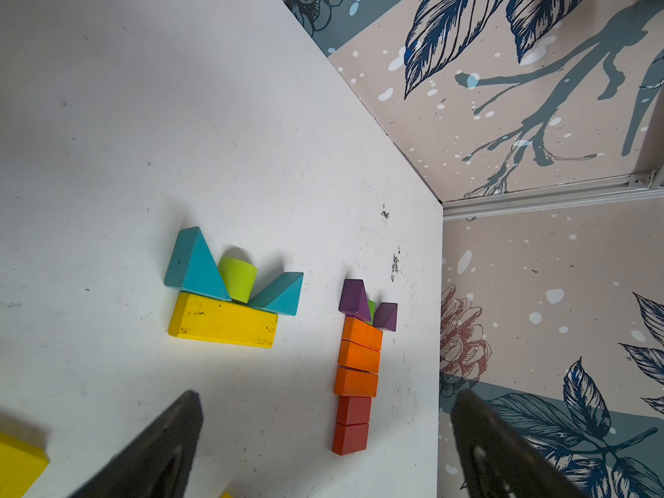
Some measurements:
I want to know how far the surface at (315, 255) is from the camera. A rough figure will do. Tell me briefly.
The estimated depth of the surface at (315, 255) from the camera is 13 inches.

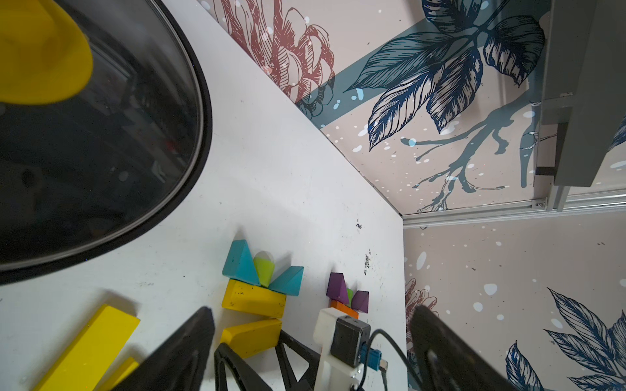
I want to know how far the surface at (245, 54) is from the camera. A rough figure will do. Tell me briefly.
The estimated depth of the surface at (245, 54) from the camera is 14 inches.

